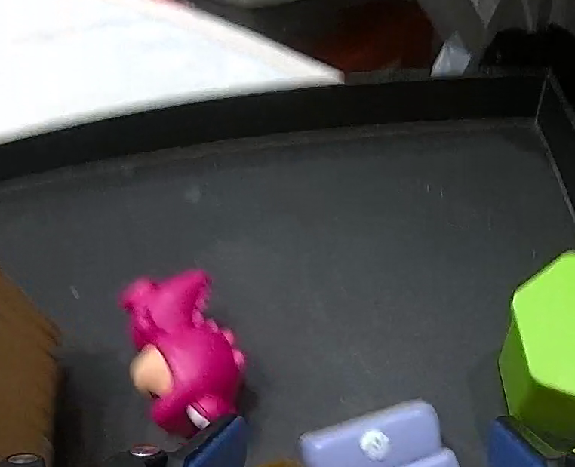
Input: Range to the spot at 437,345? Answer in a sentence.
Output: From the look of it, the spot at 437,345 is 20.5 cm from the camera.
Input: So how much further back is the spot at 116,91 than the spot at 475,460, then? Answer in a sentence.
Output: From the viewpoint, the spot at 116,91 is farther than the spot at 475,460 by approximately 17.9 cm.
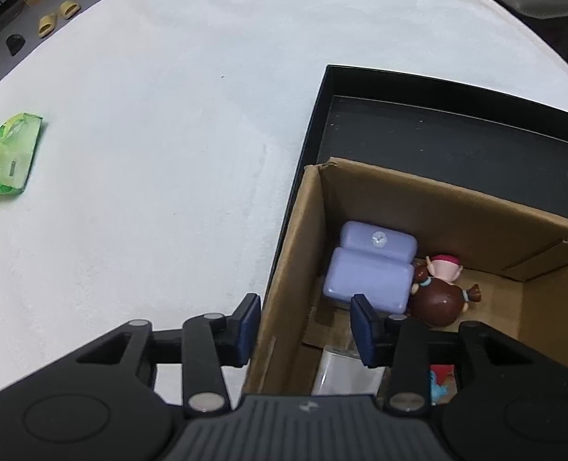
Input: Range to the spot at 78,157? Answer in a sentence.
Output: From the look of it, the spot at 78,157 is 28.7 cm from the camera.
